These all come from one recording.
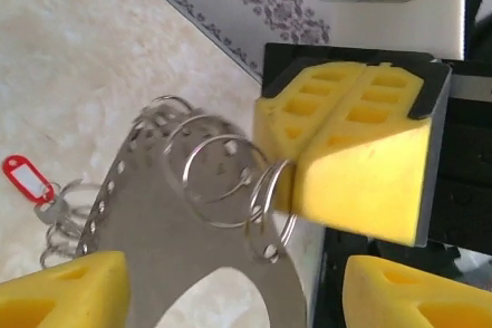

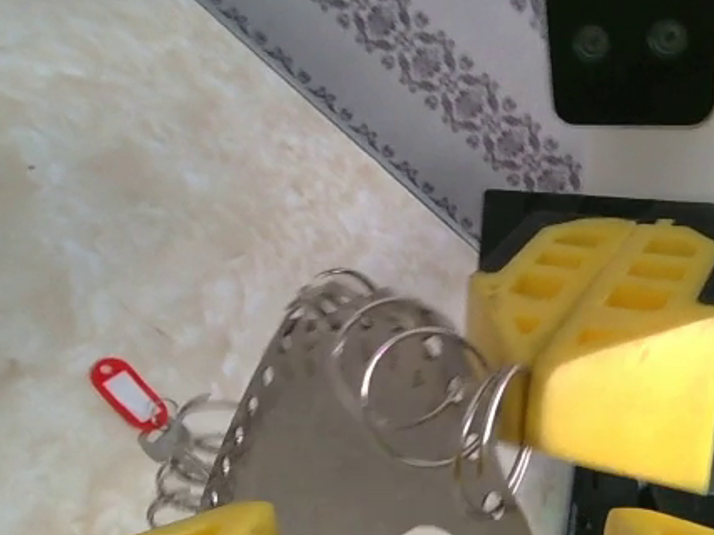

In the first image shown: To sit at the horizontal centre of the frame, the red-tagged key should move right.
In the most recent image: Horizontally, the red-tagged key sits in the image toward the left.
